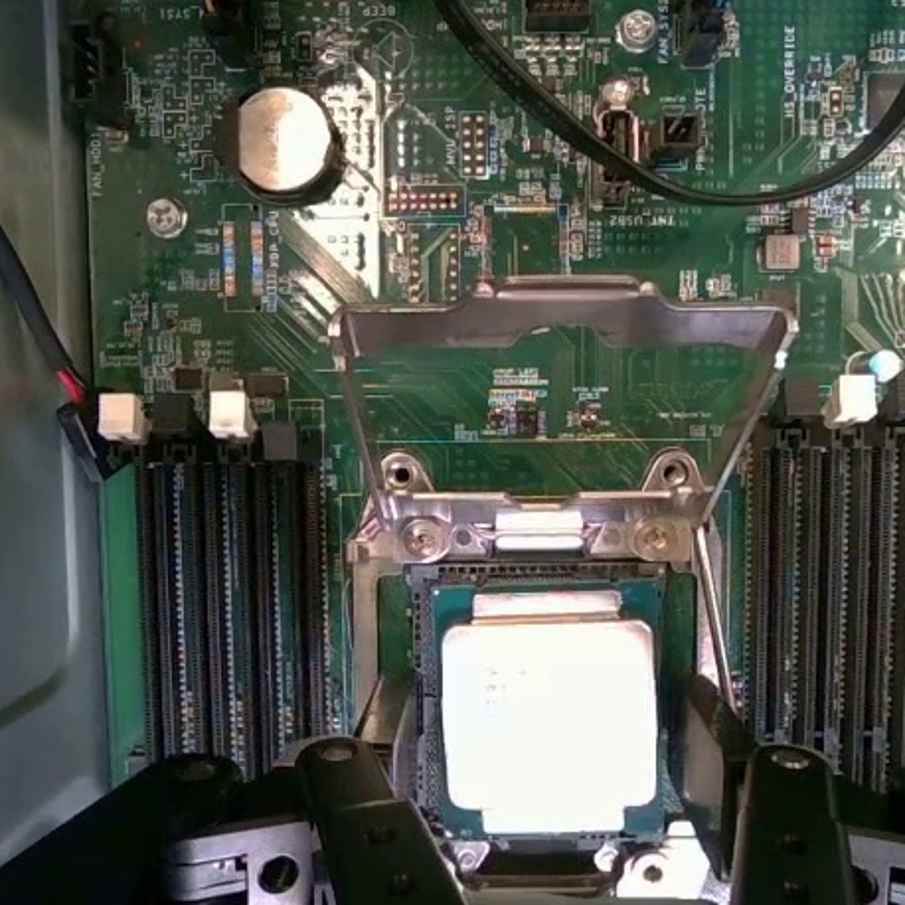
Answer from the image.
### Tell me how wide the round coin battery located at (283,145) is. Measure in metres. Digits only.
0.024

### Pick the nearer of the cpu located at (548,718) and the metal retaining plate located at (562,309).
metal retaining plate

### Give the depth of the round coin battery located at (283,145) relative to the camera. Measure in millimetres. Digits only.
151

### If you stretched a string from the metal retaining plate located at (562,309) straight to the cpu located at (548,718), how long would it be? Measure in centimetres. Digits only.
8.1

